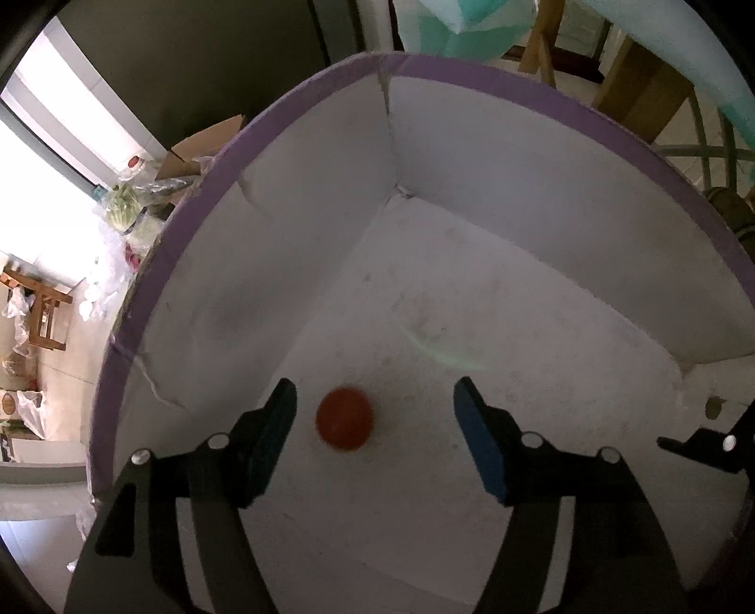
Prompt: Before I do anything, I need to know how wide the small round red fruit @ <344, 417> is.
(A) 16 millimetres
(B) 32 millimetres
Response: (B)

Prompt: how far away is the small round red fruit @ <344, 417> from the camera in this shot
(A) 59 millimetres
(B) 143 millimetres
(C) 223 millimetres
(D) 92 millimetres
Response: (B)

